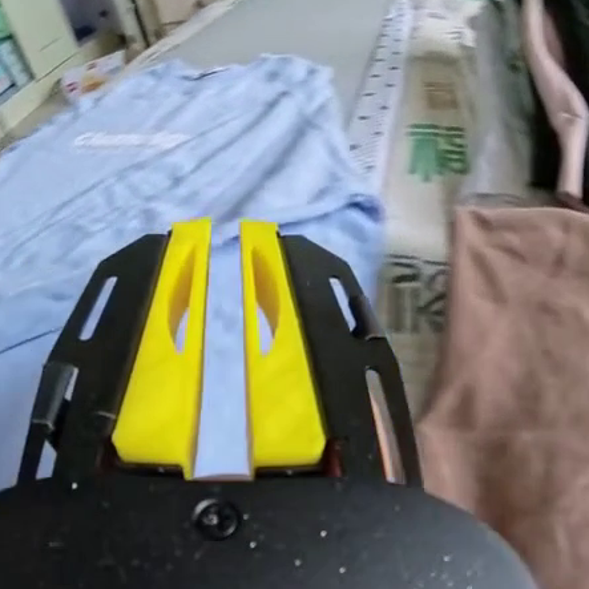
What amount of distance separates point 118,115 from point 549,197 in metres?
0.617

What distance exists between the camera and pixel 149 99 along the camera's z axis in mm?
547

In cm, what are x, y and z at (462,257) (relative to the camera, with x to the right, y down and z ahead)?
(11.6, -2.2, 25.0)

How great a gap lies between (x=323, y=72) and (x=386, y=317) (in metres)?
0.429

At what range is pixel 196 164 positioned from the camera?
1.351 ft

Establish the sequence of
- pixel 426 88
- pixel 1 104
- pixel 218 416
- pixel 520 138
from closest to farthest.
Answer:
pixel 218 416
pixel 520 138
pixel 426 88
pixel 1 104

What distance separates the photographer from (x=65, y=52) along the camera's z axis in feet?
6.065

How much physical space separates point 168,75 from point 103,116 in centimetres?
15.5

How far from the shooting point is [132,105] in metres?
0.544

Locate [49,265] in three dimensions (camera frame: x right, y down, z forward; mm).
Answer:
(-244, -22, 322)

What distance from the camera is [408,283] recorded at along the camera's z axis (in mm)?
309

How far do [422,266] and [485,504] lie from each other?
19.3 cm

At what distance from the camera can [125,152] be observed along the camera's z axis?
0.452 meters

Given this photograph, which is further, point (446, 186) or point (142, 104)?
point (142, 104)

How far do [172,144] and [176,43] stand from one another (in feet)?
1.821

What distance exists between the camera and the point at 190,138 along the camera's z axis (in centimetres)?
44.6

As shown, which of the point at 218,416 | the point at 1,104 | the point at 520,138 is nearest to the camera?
the point at 218,416

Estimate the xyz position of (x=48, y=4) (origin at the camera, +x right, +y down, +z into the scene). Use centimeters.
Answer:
(-152.9, -183.4, 156.0)

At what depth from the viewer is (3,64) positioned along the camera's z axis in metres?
1.529

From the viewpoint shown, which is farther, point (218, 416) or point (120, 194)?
point (120, 194)

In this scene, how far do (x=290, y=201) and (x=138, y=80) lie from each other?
487mm

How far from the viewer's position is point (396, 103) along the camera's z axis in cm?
46.1

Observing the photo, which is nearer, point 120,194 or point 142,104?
point 120,194
